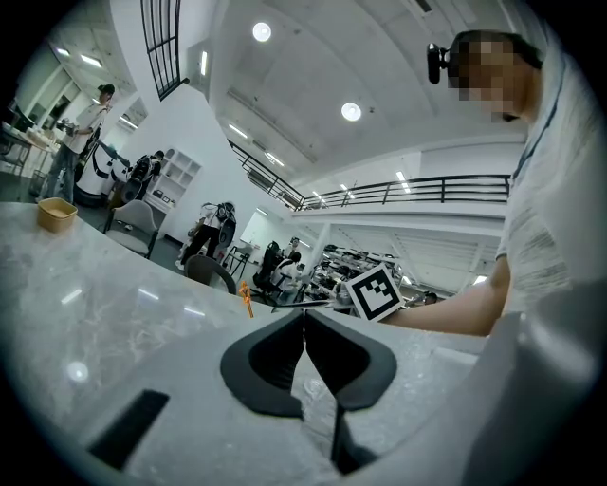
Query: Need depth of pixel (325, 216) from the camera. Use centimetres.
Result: 431.4 cm
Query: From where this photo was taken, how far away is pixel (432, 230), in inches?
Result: 80.1 in
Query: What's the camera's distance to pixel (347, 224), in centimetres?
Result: 360.9 cm
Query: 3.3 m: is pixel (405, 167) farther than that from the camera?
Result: yes
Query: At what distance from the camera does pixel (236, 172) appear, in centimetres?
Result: 331.2 cm
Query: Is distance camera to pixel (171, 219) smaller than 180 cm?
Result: no
